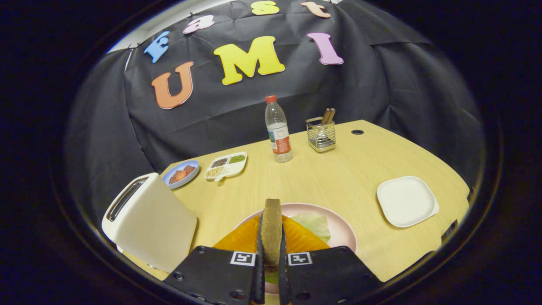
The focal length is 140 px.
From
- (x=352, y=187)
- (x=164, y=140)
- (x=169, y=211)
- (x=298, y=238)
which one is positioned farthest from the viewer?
(x=164, y=140)

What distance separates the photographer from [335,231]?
0.17 meters

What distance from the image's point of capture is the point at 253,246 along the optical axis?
7.7 centimetres

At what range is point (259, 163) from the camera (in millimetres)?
503

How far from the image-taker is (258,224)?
0.11 meters

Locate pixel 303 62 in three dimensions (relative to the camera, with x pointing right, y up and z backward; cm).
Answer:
(17.9, 59.1, -62.1)

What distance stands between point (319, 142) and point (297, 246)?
1.381 ft

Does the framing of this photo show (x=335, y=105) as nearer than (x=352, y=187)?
No

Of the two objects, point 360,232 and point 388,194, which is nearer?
point 360,232

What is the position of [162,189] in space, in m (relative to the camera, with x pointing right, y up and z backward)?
(-0.202, -0.077, -0.191)

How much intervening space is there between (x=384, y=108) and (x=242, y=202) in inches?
42.53

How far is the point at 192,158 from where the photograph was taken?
0.73 m

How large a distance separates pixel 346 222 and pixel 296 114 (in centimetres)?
69.7

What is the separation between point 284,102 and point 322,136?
389mm

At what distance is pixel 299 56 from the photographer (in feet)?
1.98

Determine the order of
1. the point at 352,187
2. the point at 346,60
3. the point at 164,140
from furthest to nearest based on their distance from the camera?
1. the point at 164,140
2. the point at 346,60
3. the point at 352,187

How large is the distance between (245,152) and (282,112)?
0.26m

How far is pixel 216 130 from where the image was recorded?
2.467 ft

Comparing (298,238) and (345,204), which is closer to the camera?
(298,238)

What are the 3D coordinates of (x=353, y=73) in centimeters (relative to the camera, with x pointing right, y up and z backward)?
(51.5, 58.3, -63.0)

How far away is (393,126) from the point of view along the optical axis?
695 millimetres

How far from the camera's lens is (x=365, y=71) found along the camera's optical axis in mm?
602

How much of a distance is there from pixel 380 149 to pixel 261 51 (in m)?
0.81
